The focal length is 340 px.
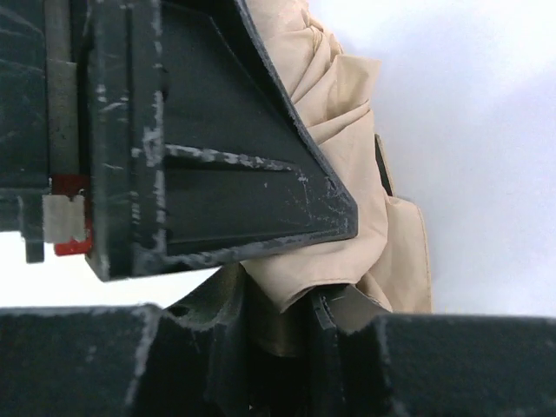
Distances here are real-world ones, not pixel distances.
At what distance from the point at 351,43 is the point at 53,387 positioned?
0.200 m

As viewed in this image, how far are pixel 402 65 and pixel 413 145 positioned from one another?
4.5 cm

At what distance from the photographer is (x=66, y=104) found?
0.236 feet

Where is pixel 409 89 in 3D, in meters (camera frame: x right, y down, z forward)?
(0.067, -0.064, 0.178)

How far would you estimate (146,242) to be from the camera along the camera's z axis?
67 mm

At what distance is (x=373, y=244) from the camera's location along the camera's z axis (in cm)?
12.6

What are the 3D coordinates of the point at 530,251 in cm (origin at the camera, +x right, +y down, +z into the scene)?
(11.6, 1.9, 15.7)

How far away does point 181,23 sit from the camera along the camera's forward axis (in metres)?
0.078

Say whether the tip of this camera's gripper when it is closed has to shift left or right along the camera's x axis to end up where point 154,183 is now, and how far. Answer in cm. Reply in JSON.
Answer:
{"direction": "left", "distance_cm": 2.5}

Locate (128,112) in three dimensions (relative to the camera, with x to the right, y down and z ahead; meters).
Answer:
(-0.030, -0.019, 0.065)

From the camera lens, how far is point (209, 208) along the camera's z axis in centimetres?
8.2

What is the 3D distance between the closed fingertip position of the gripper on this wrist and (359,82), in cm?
8.3

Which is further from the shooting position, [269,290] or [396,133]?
[396,133]

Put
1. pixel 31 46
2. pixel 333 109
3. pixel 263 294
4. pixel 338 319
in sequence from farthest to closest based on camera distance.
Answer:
pixel 333 109 → pixel 263 294 → pixel 31 46 → pixel 338 319

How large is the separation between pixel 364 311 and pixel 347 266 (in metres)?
0.037

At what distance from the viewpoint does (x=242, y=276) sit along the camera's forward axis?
10.3 centimetres

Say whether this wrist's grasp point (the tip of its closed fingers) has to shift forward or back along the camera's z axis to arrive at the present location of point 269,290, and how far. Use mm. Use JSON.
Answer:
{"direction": "back", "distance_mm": 57}

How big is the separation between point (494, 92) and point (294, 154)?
13.0 centimetres

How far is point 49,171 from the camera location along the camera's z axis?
7.1 centimetres

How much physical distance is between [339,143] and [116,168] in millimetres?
88

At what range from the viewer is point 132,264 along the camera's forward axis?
0.217 feet

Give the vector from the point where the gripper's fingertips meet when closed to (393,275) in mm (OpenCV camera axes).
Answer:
(51, 12, 3)

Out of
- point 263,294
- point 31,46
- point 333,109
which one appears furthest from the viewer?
point 333,109

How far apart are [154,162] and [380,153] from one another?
129 mm

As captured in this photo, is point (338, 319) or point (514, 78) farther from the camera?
point (514, 78)

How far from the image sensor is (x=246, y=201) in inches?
3.52

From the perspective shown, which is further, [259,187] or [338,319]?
[259,187]
